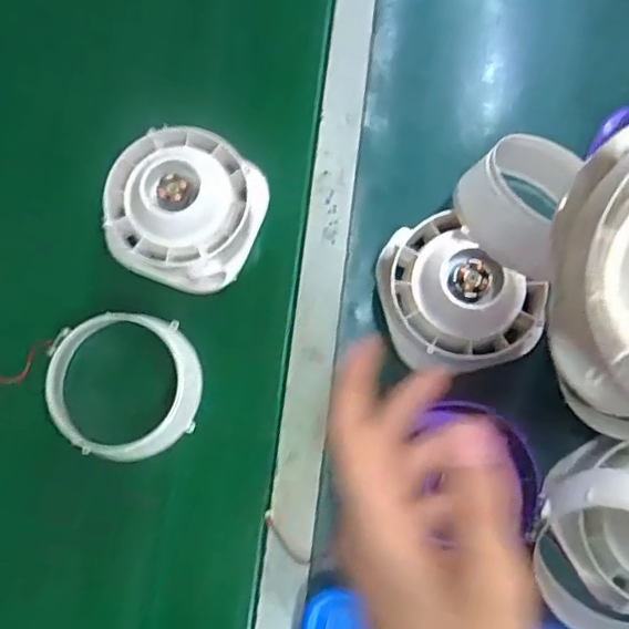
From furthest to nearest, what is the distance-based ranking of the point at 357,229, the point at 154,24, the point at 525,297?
the point at 154,24
the point at 357,229
the point at 525,297

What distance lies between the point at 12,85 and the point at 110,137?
11.6 centimetres

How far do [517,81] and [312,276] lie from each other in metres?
0.296

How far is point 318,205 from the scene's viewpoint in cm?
60.3

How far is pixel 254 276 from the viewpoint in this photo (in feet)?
2.707

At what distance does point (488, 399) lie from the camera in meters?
0.584

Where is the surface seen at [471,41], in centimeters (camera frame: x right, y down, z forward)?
(16.1, -28.0, 65.3)

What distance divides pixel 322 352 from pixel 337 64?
0.922 feet

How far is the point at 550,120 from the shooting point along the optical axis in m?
0.654

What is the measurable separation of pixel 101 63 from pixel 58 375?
0.395 m

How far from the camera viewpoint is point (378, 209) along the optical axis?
60.1 centimetres

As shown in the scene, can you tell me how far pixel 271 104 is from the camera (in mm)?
751

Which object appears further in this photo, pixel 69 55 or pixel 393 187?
pixel 69 55

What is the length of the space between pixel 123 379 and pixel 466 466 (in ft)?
1.367

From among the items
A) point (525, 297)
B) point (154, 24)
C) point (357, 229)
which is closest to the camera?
point (525, 297)

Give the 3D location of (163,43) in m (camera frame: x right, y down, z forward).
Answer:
(-0.171, -0.306, 0.721)

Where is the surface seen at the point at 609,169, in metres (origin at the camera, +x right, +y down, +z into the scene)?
(0.127, -0.062, 0.273)

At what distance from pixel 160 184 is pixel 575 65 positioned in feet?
1.443

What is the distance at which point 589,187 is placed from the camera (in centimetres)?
29.0

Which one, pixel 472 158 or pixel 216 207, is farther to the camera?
pixel 472 158

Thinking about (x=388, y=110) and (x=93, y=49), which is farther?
(x=93, y=49)

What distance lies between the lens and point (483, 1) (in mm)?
647

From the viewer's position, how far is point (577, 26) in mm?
654
